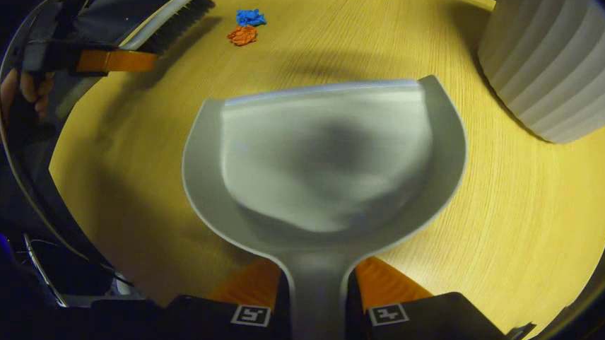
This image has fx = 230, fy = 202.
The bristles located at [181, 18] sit 18.1 cm from the camera.
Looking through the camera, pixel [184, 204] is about 19.4 cm away.
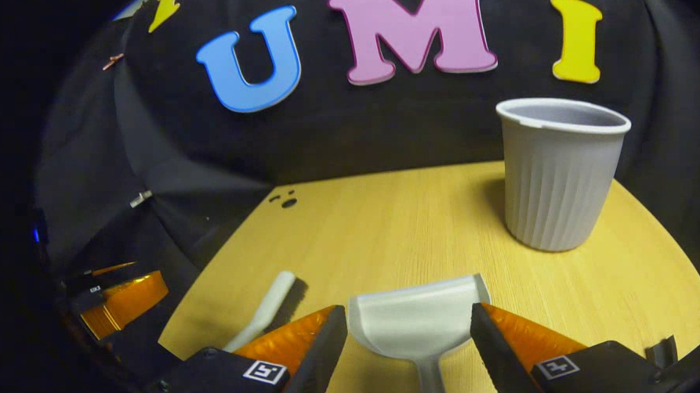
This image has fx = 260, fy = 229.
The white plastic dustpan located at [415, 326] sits 23.2 cm from the camera.
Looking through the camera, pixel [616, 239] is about 20.2 cm away.
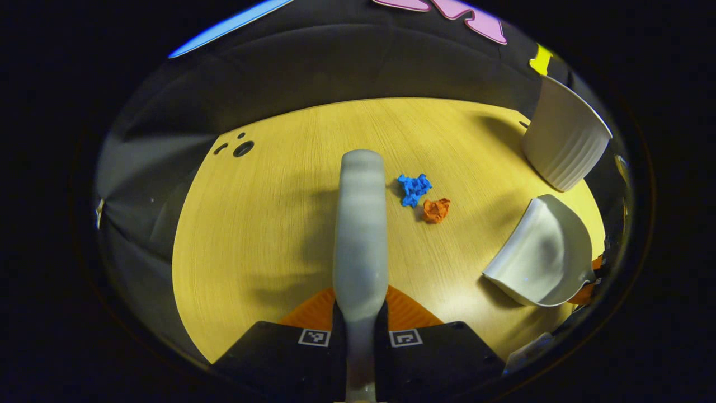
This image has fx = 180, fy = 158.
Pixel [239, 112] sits 30.1 cm from the camera.
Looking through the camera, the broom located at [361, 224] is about 11.5 cm away.
